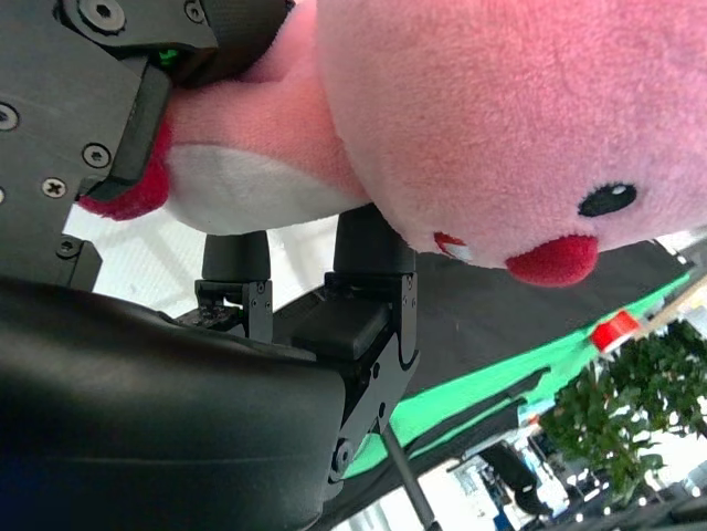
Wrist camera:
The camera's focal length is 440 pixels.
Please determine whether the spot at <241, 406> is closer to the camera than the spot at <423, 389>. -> yep
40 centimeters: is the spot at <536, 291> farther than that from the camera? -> yep
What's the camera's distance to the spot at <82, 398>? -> 5.3 centimeters from the camera.
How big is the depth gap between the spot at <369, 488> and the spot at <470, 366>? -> Something like 38.3 centimeters.
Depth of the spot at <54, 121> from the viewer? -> 6.0 centimeters, roughly.
